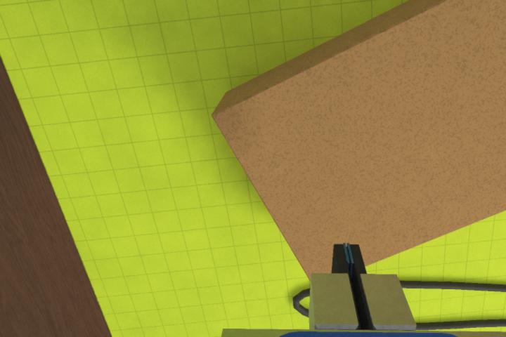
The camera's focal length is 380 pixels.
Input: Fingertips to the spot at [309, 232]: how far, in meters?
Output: 0.055
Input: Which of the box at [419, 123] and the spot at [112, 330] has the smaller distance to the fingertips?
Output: box
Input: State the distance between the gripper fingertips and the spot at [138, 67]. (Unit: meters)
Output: 0.173
